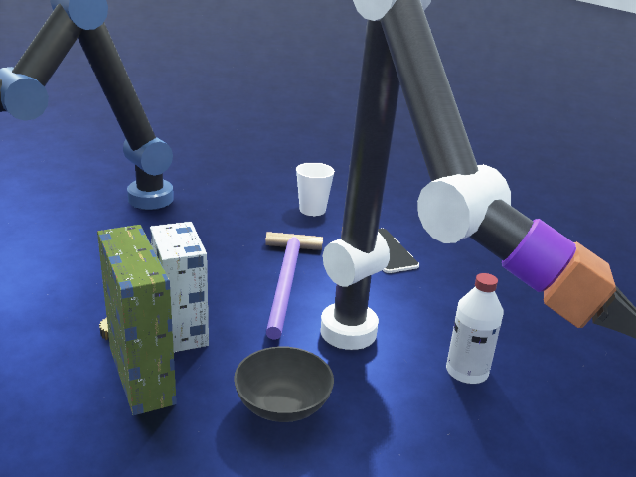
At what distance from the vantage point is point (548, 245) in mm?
692

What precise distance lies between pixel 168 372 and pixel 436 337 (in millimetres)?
442

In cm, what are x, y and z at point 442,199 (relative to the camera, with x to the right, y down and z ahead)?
(13.1, -4.1, 70.8)

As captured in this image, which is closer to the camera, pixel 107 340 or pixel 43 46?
pixel 107 340

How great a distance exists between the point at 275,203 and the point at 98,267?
0.43m

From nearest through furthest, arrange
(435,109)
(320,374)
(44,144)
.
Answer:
1. (435,109)
2. (320,374)
3. (44,144)

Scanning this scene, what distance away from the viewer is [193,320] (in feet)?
3.33

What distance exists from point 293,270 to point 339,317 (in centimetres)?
19.1

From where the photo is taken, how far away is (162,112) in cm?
197.3

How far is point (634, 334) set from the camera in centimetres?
69.0

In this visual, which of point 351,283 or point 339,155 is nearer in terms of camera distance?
point 351,283

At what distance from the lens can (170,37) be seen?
2.79 m

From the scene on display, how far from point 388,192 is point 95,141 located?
0.77 metres

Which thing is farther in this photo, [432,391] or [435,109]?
[432,391]

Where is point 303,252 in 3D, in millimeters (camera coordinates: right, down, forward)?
(-28, 28, 1315)

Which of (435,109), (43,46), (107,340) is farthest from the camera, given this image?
(43,46)

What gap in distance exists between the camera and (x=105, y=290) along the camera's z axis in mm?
955

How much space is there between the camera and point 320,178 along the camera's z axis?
140.1 cm

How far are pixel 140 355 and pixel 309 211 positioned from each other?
65.3 cm

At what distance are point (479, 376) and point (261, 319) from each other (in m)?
0.36

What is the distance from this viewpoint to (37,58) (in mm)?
1148

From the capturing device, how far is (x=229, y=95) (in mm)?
2150

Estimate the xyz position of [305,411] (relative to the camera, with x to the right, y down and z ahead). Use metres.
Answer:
(-0.016, 0.224, 0.874)
